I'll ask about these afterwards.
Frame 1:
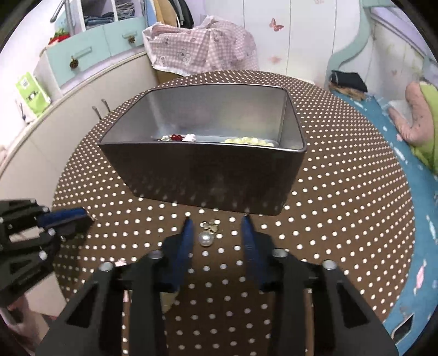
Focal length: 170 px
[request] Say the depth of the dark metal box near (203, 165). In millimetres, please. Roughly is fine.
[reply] The depth of the dark metal box near (203, 165) is 100 millimetres.
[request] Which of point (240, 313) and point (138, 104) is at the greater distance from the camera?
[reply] Seen from the camera, of point (240, 313) and point (138, 104) the further one is point (138, 104).
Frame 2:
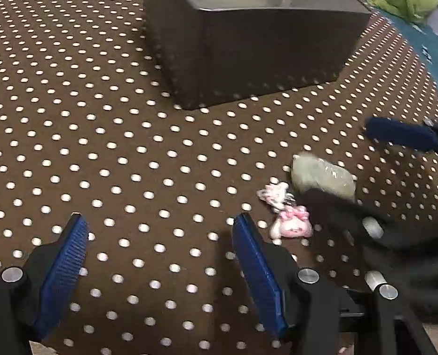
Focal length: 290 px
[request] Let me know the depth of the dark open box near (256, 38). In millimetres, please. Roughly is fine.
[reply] The dark open box near (256, 38) sits 140 millimetres from the camera.
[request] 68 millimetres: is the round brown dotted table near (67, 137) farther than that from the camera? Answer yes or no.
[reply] yes
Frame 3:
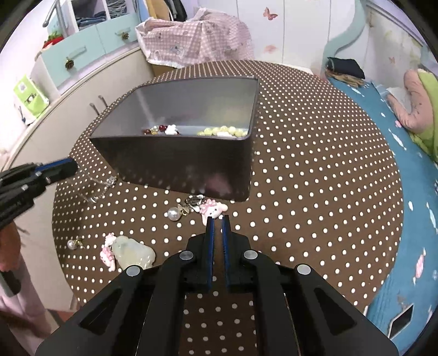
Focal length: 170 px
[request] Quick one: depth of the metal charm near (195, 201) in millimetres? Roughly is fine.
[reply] Measured from the camera, the metal charm near (195, 201) is 148 millimetres away.
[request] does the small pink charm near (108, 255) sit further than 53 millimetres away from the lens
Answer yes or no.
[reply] yes
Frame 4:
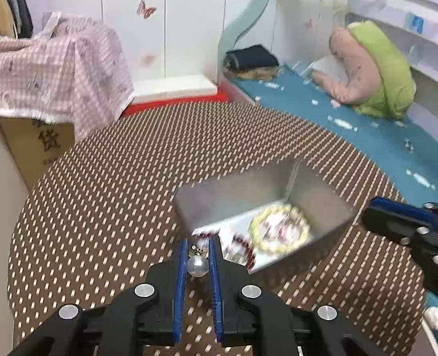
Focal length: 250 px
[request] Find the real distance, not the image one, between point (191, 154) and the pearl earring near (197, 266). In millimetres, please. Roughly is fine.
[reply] Point (191, 154) and the pearl earring near (197, 266) sit about 272 millimetres from each other.
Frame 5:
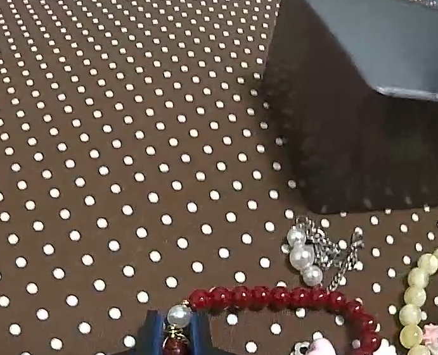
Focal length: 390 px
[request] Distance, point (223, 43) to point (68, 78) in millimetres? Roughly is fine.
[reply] Point (223, 43) and point (68, 78) sit about 103 millimetres from each other.
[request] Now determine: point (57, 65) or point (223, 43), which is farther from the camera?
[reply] Out of point (57, 65) and point (223, 43), the one further from the camera is point (223, 43).
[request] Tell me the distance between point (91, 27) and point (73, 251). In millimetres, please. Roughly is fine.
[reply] From point (91, 27) to point (73, 251) it is 174 millimetres.
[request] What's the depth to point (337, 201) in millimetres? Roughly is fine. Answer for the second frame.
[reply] By my estimate, point (337, 201) is 137 millimetres from the camera.
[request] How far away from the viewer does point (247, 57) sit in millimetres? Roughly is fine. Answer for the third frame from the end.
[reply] The distance between the lens and point (247, 57) is 1051 millimetres.
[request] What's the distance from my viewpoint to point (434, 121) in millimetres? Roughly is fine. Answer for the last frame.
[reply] From the lens, point (434, 121) is about 134 millimetres away.
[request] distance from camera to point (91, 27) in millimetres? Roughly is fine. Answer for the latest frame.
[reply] Point (91, 27) is at a depth of 249 millimetres.
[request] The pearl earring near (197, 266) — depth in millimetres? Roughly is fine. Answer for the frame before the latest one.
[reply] The camera sees the pearl earring near (197, 266) at a depth of 117 millimetres.
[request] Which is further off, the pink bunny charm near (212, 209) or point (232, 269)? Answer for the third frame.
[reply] Ranking the pink bunny charm near (212, 209) and point (232, 269) by depth, the farther comes out as the pink bunny charm near (212, 209).
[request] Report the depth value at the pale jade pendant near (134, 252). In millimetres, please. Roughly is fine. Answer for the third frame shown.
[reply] The pale jade pendant near (134, 252) is at a depth of 118 millimetres.
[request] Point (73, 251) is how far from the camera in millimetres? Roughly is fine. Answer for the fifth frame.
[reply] In camera coordinates, point (73, 251) has a depth of 143 millimetres.
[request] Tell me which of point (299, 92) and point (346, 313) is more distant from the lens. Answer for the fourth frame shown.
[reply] In terms of distance to the camera, between point (299, 92) and point (346, 313) the larger belongs to point (299, 92).
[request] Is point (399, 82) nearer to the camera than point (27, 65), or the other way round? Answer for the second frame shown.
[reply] Out of point (27, 65) and point (399, 82), closest to the camera is point (27, 65).
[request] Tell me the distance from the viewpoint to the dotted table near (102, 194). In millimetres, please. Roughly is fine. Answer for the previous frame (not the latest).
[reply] The dotted table near (102, 194) has a depth from the camera of 297 millimetres.
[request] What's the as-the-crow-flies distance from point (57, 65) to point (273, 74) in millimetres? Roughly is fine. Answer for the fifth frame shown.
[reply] The distance from point (57, 65) to point (273, 74) is 126 millimetres.
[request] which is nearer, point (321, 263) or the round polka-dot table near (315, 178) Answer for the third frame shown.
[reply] Of point (321, 263) and the round polka-dot table near (315, 178), the lower depth value goes to point (321, 263).
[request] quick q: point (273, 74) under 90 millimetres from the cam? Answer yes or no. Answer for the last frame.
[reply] no
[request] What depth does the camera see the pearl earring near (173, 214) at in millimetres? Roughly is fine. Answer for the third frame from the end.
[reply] The camera depth at the pearl earring near (173, 214) is 139 millimetres.
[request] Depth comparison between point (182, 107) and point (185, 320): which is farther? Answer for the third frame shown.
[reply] Comparing how far point (182, 107) and point (185, 320) are from the camera, the farther is point (182, 107).
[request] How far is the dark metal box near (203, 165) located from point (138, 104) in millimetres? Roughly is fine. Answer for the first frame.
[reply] The vector from the dark metal box near (203, 165) to point (138, 104) has a length of 107 millimetres.
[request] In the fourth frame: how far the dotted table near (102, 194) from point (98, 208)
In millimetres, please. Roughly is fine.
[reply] The distance separating the dotted table near (102, 194) and point (98, 208) is roughly 23 millimetres.
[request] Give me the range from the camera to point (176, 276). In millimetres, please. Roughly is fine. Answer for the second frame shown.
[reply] The z-distance from the camera to point (176, 276) is 128 millimetres.
